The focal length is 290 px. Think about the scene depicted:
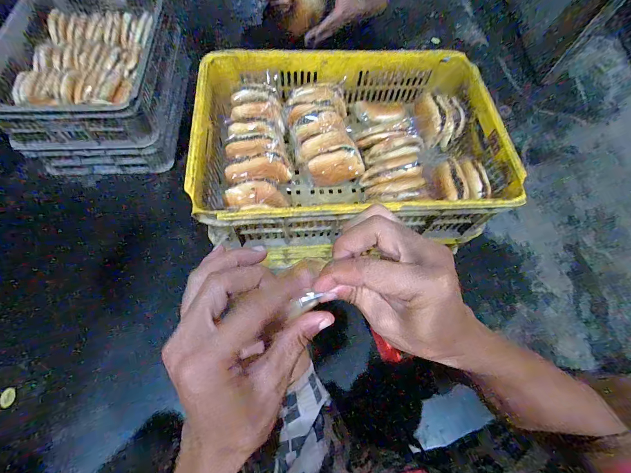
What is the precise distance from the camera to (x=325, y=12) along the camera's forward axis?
2.205 ft

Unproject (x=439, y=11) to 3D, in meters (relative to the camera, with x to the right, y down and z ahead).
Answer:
(0.284, -0.513, 0.665)

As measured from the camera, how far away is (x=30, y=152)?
889mm

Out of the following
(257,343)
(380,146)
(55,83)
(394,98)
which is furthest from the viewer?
(55,83)

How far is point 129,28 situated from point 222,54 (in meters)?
0.659

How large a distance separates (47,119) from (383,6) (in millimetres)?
906

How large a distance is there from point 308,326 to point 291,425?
0.213 m

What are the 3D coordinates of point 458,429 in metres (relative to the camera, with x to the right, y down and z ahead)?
(0.348, 0.470, 0.710)

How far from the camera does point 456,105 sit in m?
0.690

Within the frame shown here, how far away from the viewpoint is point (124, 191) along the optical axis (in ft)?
3.341

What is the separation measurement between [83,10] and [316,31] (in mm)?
949

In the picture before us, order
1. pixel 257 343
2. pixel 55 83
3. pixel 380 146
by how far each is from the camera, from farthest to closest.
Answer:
pixel 55 83, pixel 380 146, pixel 257 343

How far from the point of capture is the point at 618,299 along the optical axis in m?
0.432

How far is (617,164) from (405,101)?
0.484m

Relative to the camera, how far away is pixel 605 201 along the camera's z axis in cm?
44.1

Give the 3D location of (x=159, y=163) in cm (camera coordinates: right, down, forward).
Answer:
(-51.7, -24.0, 96.3)

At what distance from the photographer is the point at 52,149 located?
0.877 m

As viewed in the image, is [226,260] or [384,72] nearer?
[226,260]

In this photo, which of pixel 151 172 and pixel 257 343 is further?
pixel 151 172

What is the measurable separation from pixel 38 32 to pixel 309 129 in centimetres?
103.0

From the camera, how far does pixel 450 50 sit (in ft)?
2.263

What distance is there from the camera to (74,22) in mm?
1019
